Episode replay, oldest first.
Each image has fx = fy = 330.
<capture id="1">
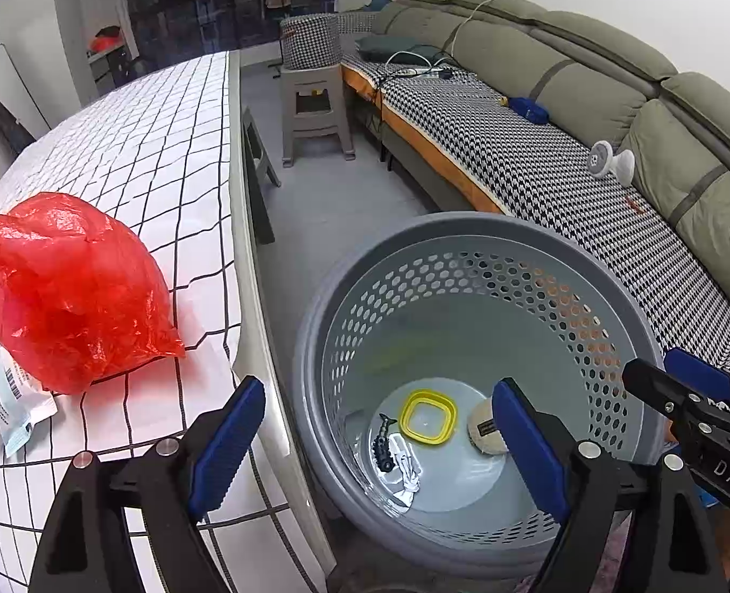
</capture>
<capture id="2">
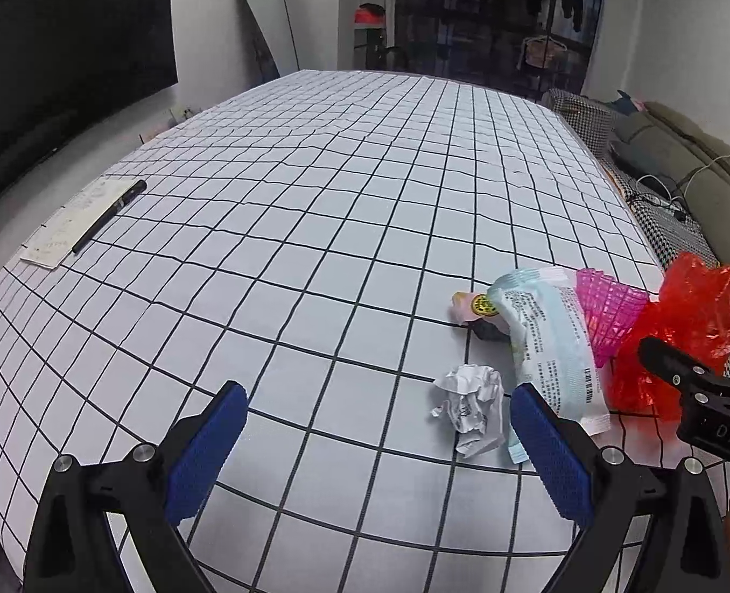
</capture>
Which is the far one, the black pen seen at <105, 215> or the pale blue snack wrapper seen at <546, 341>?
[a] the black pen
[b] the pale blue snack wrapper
[a] the black pen

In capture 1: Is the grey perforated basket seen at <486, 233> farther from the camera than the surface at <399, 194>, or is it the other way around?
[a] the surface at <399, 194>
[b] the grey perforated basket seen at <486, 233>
[a] the surface at <399, 194>

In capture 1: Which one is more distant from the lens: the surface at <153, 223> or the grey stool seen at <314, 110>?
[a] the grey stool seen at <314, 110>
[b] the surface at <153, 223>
[a] the grey stool seen at <314, 110>

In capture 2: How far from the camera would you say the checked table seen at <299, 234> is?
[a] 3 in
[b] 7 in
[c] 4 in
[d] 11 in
[d] 11 in

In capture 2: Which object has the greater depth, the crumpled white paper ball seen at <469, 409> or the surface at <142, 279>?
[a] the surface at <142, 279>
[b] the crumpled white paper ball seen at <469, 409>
[a] the surface at <142, 279>

